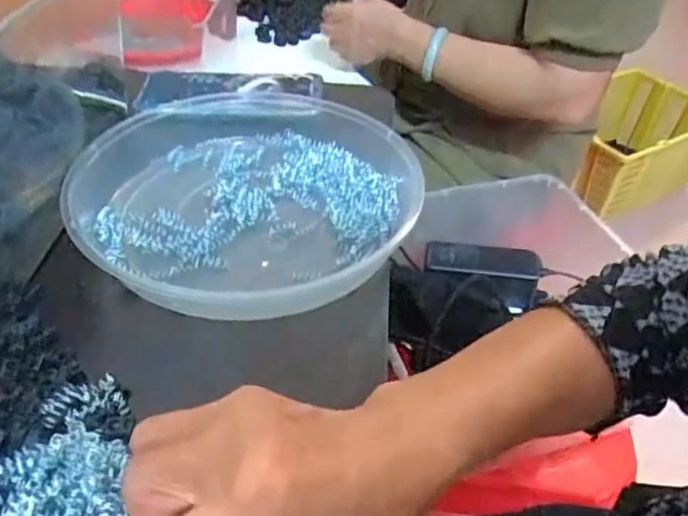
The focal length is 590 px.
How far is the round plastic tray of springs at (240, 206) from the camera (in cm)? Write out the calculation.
Opposite edges: (59, 201), (424, 201)
True size ≈ 26.7 cm
Size in the image = 424 - 59 = 365 px
Distance from the camera = focal length · true size / size in the image = 590 · 26.7 / 365 = 43.2 cm
